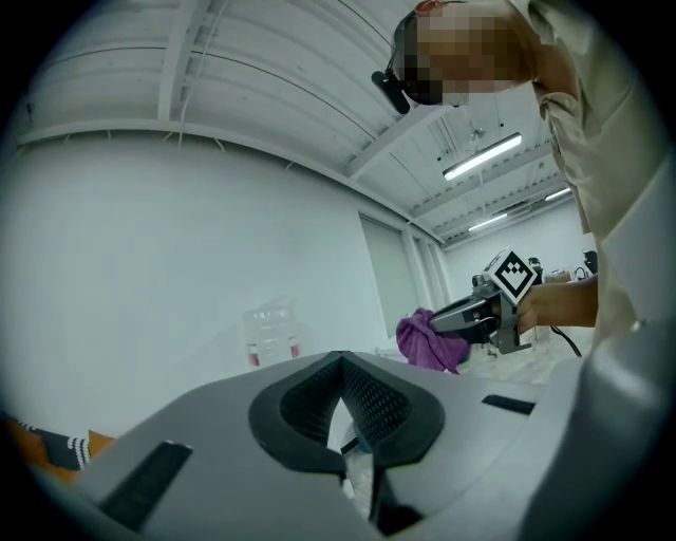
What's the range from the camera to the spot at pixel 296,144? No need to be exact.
~1.5 meters
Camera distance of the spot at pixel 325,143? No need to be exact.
~1.5 meters
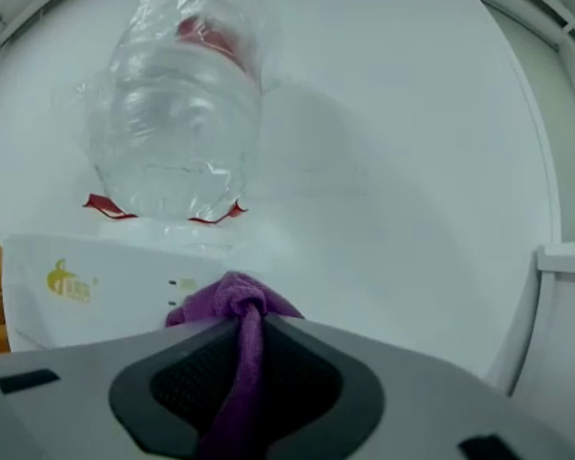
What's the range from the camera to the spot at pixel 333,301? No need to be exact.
~0.5 meters
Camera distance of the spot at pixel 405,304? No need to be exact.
~0.5 meters
